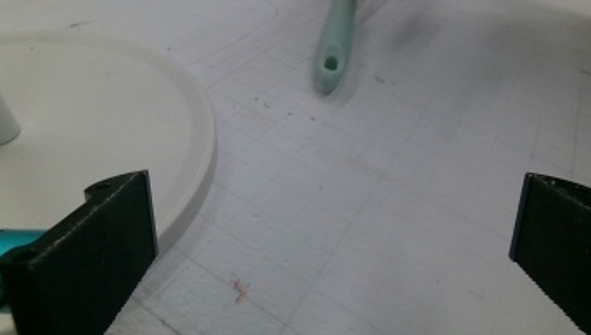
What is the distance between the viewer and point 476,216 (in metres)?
0.20

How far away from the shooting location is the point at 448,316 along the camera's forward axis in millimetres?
153

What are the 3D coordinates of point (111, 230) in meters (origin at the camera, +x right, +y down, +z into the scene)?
(-0.035, 0.012, 0.072)

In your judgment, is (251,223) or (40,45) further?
(40,45)

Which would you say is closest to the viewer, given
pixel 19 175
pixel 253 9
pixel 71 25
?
pixel 19 175

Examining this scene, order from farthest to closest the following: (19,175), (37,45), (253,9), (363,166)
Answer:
(253,9) > (37,45) > (363,166) > (19,175)

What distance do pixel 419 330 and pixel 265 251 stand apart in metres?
0.07

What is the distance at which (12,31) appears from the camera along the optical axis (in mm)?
246

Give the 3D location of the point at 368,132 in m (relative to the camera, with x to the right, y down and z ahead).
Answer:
(0.046, -0.022, 0.237)

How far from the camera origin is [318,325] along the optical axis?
144mm

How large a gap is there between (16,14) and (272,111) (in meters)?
0.23

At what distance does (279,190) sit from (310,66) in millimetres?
133

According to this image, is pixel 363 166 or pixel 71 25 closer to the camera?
pixel 363 166

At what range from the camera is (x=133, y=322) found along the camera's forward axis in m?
0.14

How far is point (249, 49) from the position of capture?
0.30 meters

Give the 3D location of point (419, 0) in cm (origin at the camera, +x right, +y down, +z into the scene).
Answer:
(14.2, -19.1, 42.7)

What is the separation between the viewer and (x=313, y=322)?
0.476 feet

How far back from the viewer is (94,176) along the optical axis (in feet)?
0.56

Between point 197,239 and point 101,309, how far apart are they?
0.10m

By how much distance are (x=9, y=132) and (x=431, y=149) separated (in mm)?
228

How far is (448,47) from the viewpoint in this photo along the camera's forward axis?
13.62 inches

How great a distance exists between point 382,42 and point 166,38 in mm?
185

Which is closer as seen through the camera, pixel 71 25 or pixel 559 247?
pixel 559 247
